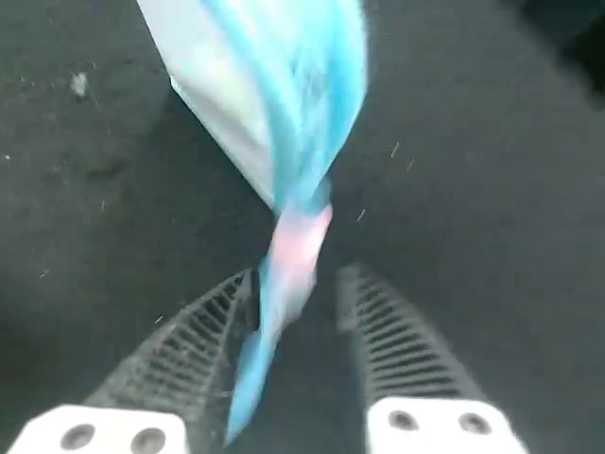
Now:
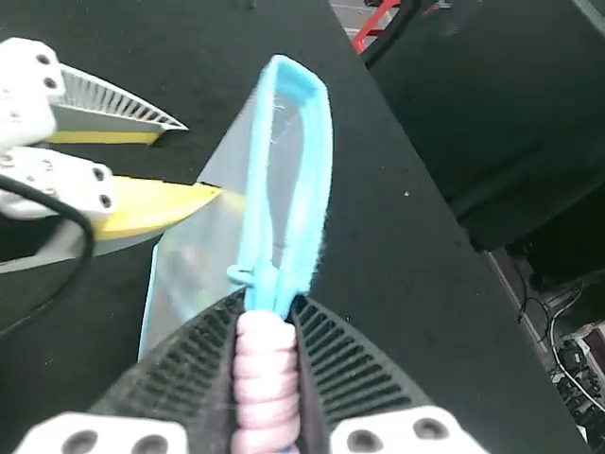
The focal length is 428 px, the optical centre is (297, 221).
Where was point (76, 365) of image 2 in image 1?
[90, 289]
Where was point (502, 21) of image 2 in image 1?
out of view
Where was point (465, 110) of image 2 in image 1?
out of view
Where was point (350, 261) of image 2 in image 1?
[398, 90]
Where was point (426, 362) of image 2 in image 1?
[526, 189]
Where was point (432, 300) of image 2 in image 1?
[517, 113]
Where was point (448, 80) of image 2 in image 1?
out of view
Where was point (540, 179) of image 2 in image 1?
out of view
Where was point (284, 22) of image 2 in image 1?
out of view
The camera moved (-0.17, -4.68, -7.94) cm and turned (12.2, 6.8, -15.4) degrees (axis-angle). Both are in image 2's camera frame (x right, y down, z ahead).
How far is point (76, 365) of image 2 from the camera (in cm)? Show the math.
In image 1: (90, 289)
Lens distortion: small
With the camera's turn undone = (90, 289) rotated by (-12.2, -6.8, 15.4) degrees = (-13, 321)
Shift in x = -13 - 76 = -89 px
Pixels from centre = -13 - 297 = -310 px
Depth = (focal length × move right - pixels from centre × move ahead) / shift = (428 × (-0.17) - (-310) × (-7.94)) / (-89) = (-72.76 - 2461.4) / (-89) = -2534.16 / (-89) = 28.5 cm
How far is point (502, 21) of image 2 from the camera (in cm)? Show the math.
In image 1: out of view, so can't triangulate
Estimated depth ≈ 59.8 cm
